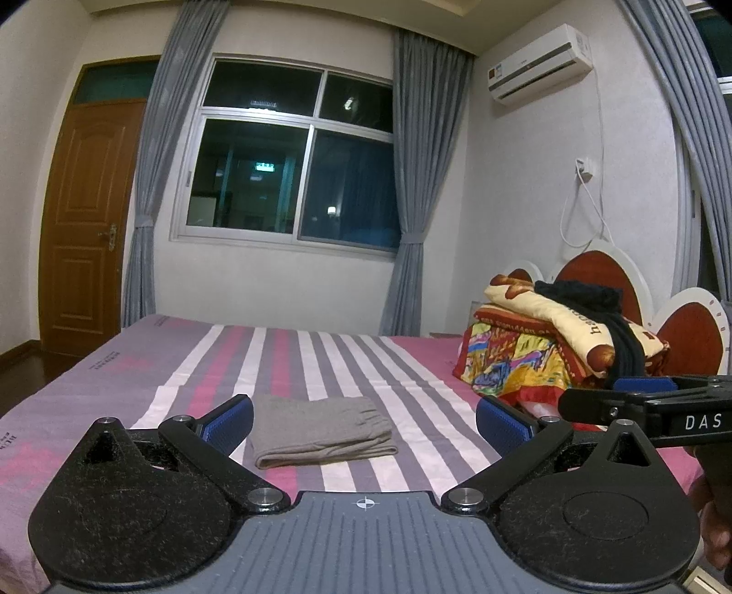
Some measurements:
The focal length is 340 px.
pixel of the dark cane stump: not in this picture
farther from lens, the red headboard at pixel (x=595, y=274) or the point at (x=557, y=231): the point at (x=557, y=231)
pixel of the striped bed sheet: (x=348, y=361)
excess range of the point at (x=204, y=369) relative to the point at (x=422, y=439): 0.19m
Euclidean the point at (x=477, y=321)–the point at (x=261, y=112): 2.01m
